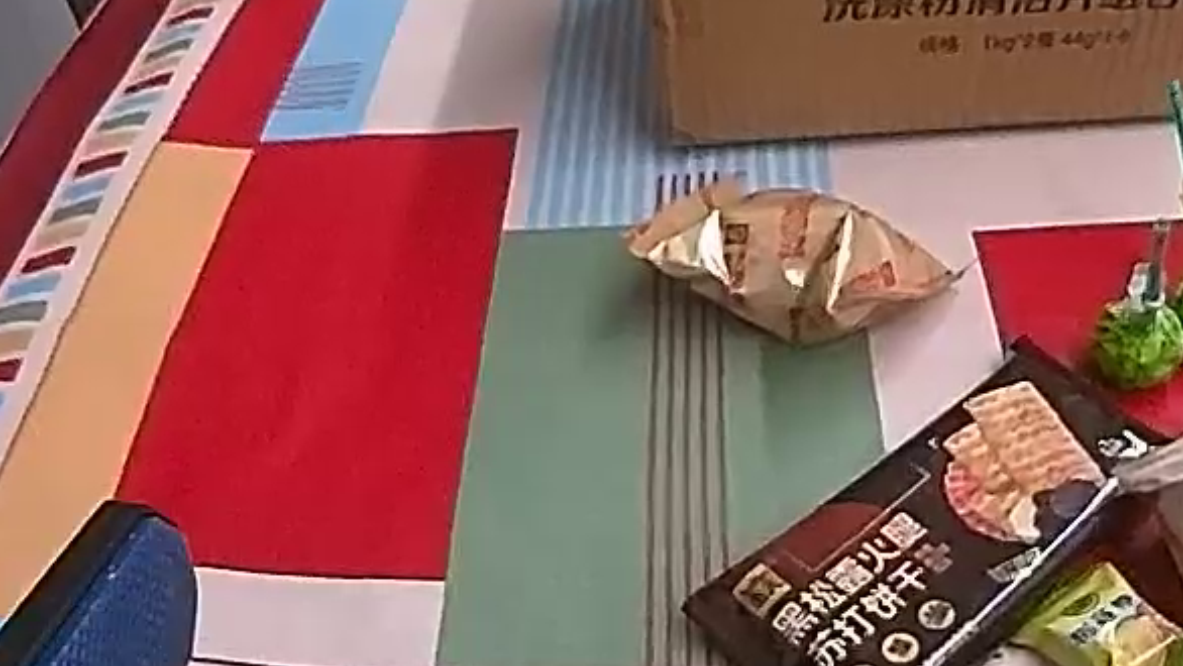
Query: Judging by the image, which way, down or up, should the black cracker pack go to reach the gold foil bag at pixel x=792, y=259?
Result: up
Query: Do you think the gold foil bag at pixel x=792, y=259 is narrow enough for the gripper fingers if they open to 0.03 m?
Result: no
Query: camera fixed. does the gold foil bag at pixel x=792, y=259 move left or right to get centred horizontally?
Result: left
